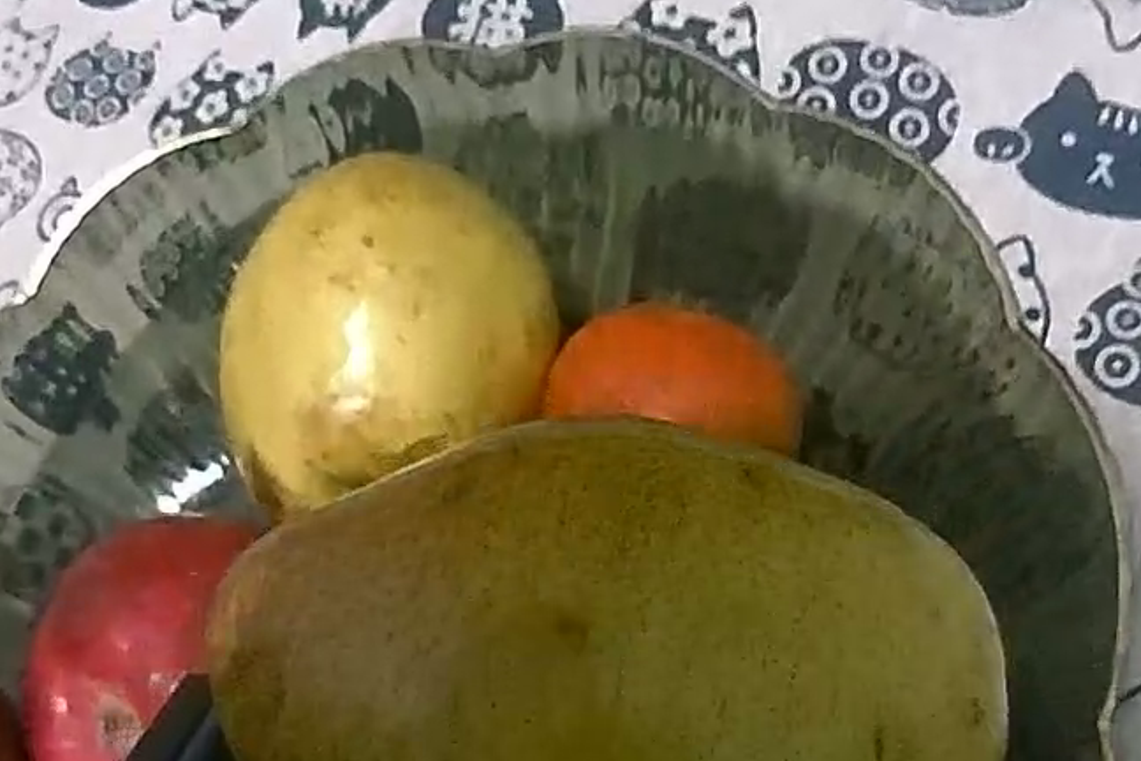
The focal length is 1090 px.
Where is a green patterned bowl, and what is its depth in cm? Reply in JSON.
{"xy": [643, 162], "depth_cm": 23.6}
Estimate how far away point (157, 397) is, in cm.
26.0
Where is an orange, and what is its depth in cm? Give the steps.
Position in the image: (662, 362)
Edges: (559, 352), (801, 393)
Span in pixels = √((801 − 559)² + (393 − 352)²) = 245 px
Physical span ≈ 4.3 cm
Distance from the camera = focal length × physical span ÷ span in pixels = 1090 × 4.3 ÷ 245 = 19.1 cm
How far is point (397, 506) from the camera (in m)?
0.101
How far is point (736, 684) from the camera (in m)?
0.086
